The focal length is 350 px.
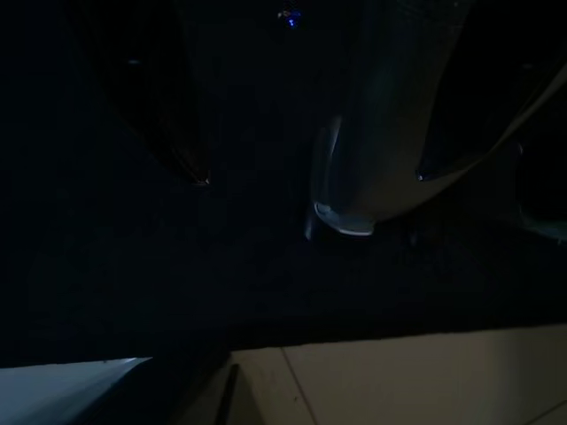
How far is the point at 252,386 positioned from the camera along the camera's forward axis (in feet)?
1.955

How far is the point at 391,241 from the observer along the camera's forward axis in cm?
62.8

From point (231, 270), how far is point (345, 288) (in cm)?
20.0

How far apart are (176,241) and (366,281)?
1.108 ft

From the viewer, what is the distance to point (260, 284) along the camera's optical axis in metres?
0.605

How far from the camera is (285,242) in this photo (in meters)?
0.612

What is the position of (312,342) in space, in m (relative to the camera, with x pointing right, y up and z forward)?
(0.049, -0.215, 0.610)

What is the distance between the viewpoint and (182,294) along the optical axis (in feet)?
1.952

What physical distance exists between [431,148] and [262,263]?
520 mm

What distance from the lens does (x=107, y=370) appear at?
0.576 m

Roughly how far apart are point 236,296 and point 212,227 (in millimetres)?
126

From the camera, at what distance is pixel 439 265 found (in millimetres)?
635

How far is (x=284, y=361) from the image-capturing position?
0.606 metres

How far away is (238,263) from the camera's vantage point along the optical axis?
0.604 meters

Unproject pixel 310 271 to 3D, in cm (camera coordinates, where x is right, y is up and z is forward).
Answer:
(4.6, -9.1, 61.3)

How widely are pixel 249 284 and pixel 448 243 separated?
0.367 meters

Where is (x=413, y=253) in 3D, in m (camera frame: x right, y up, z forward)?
(0.233, -0.063, 0.631)

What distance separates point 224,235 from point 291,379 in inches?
10.77
